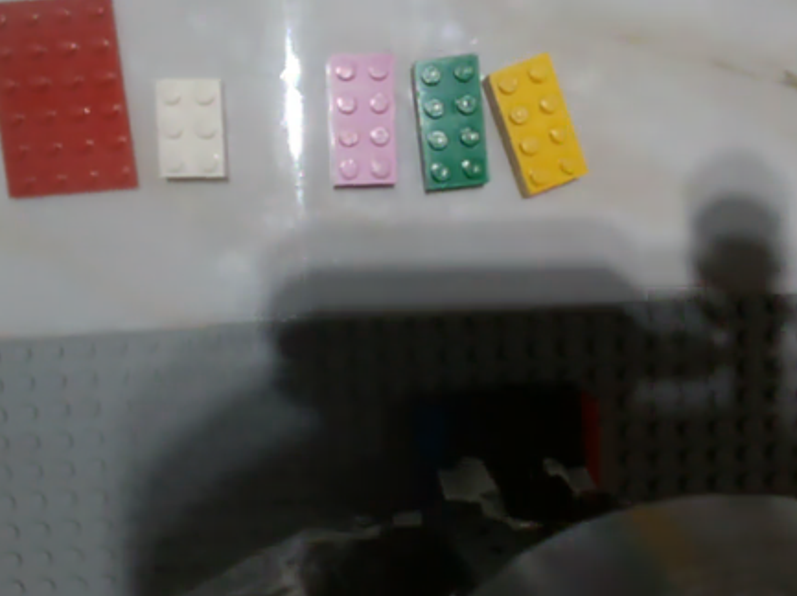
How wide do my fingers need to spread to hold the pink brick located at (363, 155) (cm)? 1.6 cm.
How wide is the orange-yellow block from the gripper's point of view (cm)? 1.7 cm.
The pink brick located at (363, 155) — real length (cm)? 3.2 cm.
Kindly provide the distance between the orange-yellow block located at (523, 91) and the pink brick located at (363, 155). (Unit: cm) 4.3 cm.
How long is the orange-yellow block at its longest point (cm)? 3.2 cm.
